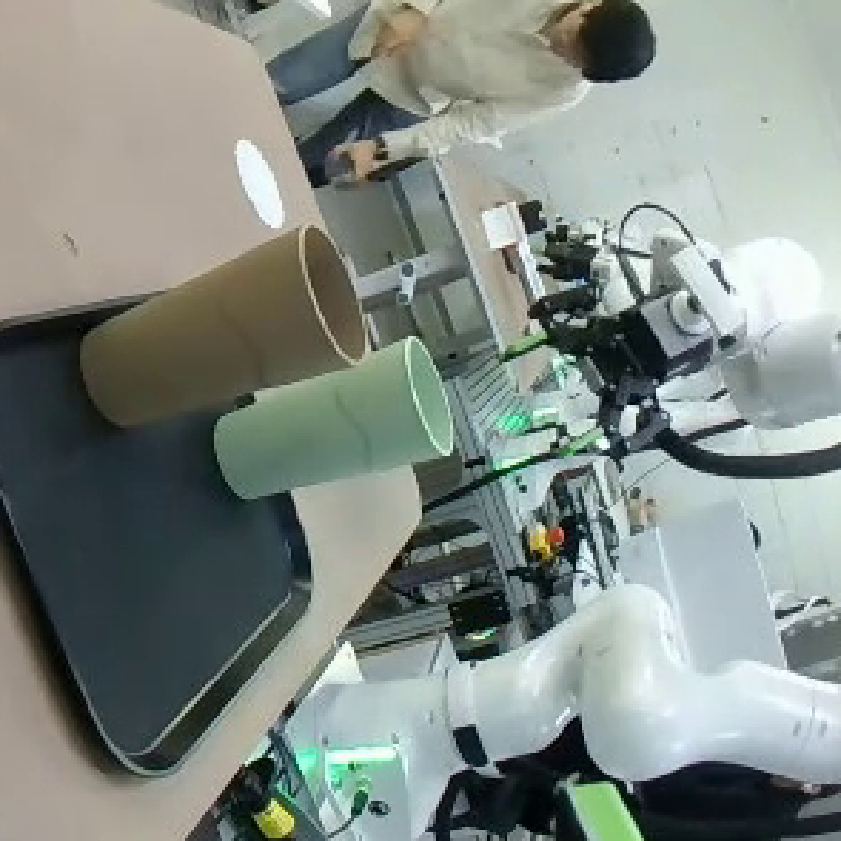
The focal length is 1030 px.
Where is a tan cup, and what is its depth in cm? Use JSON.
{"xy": [266, 320], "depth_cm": 55.2}
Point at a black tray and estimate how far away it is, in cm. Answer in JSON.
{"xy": [166, 582], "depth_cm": 63.9}
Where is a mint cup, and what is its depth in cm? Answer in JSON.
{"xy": [374, 417], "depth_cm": 68.3}
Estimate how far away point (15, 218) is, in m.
0.598
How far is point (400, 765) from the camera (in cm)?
102.6
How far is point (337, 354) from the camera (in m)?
0.557
